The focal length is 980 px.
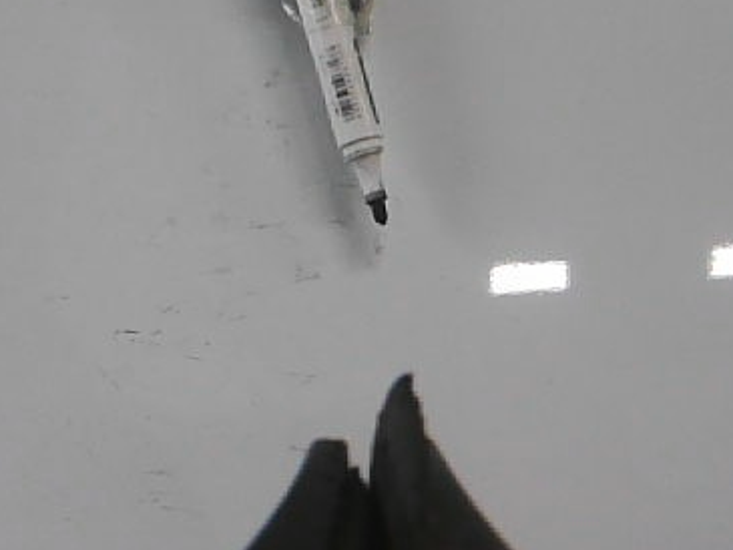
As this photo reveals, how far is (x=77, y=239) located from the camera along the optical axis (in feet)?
1.087

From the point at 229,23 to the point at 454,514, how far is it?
0.269 metres

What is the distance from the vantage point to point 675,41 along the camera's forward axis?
1.071 feet

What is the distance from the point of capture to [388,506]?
10.7 centimetres

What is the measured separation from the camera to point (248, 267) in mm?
327

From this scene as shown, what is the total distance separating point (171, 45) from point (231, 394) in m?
0.120

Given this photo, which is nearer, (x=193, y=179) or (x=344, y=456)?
(x=344, y=456)

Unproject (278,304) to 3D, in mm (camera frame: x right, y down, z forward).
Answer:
(-29, 10, 326)

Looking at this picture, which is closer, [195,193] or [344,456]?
[344,456]

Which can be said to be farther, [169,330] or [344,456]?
[169,330]

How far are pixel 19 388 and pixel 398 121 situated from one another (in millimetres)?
154

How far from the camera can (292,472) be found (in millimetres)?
321

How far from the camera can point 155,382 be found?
0.326 meters

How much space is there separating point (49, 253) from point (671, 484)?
21.7 centimetres

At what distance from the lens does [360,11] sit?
0.324 meters

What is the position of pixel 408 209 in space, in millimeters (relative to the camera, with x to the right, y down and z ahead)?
(14, -22, 327)

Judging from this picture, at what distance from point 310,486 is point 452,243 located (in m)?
0.223

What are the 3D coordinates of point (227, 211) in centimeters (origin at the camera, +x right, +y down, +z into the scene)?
(-4.6, -2.1, 32.9)

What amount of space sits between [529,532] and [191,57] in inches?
7.59

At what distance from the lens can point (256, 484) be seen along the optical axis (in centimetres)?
32.1

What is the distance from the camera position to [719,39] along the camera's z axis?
0.326 meters
